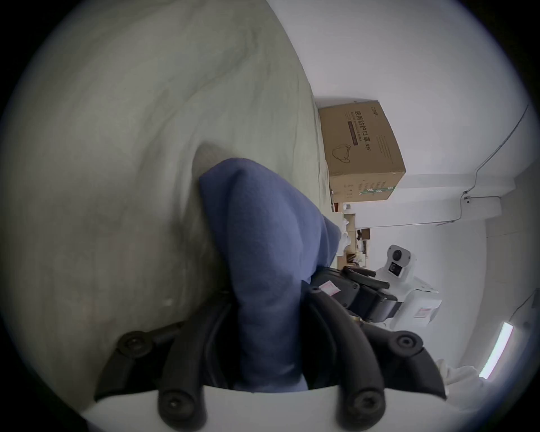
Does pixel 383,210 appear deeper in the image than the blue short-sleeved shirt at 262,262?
Yes.
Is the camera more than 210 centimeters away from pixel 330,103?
No.
